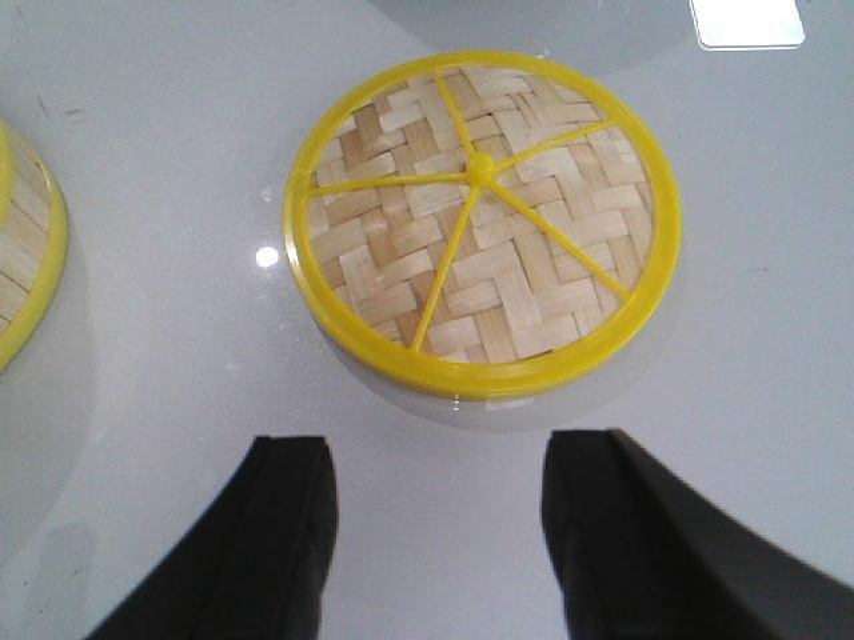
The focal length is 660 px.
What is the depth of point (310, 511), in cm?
9.0
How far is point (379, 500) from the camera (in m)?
0.32
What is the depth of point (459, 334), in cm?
32.8
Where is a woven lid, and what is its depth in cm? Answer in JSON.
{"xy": [482, 207], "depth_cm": 34.4}
